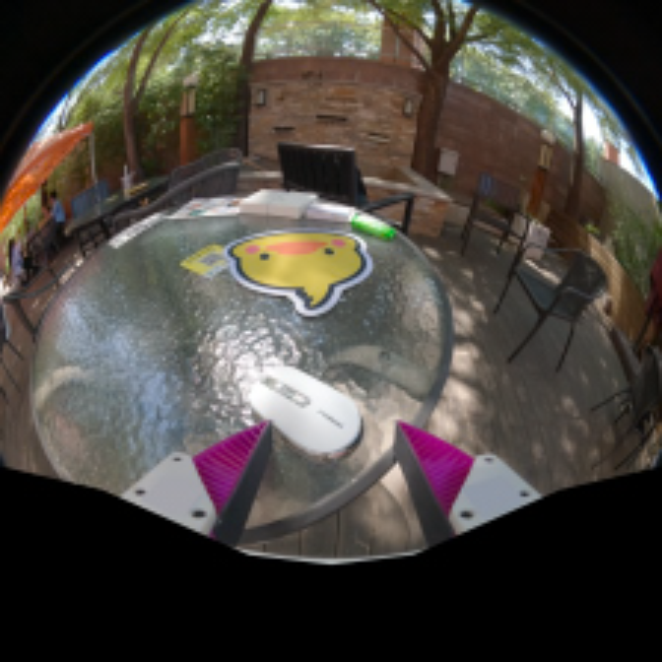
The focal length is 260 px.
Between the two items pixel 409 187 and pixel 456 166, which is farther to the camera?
pixel 456 166

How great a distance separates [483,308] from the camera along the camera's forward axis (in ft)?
5.203

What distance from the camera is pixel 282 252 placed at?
0.403 meters

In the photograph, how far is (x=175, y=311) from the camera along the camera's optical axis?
0.945 ft

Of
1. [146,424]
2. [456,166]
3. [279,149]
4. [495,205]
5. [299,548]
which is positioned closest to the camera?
[146,424]

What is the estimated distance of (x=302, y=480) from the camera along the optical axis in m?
0.172

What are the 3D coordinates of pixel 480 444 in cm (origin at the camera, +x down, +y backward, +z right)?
(49.5, -89.8, 64.3)

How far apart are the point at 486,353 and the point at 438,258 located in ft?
3.442

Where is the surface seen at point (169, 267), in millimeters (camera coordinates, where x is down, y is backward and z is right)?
(-105, -361, -269)

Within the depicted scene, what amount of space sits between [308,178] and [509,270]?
2054mm

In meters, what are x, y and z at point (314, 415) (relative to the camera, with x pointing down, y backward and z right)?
(0.067, -0.196, -0.013)

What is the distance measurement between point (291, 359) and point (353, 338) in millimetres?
73

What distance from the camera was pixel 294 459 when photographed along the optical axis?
18.3 centimetres

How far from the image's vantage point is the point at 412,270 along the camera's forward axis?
15.91 inches

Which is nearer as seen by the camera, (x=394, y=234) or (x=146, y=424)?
(x=146, y=424)

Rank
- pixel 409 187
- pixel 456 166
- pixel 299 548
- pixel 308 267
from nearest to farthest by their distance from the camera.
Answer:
pixel 308 267 < pixel 299 548 < pixel 409 187 < pixel 456 166

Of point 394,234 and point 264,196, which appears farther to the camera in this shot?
point 264,196

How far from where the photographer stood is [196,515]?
2.42 inches

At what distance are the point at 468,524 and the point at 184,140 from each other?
12.697 ft

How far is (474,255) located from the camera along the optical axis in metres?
2.199

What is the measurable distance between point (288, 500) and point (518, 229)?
360.2 cm

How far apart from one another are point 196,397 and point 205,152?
3939 mm

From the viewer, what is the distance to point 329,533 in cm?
67.4
